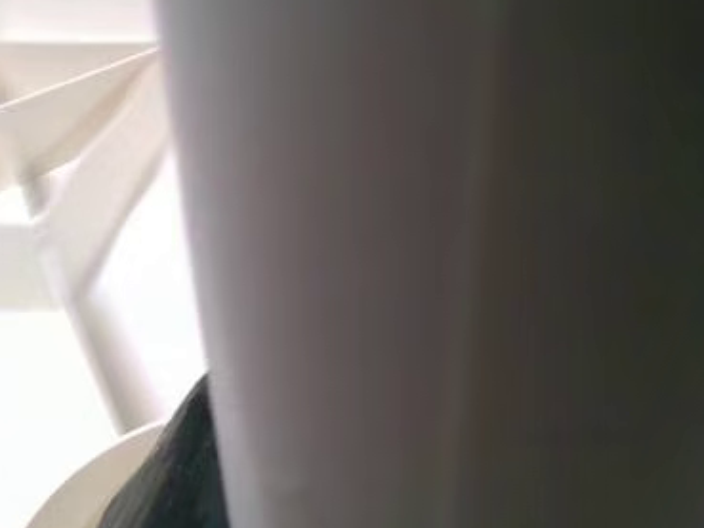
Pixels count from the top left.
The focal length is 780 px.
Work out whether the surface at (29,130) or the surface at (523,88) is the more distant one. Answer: the surface at (29,130)
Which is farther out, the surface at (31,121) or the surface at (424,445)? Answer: the surface at (31,121)
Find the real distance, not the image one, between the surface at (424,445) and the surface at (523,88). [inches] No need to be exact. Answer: 1 inch
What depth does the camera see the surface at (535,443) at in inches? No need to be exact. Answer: 2 inches
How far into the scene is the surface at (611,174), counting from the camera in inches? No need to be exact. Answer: 2 inches
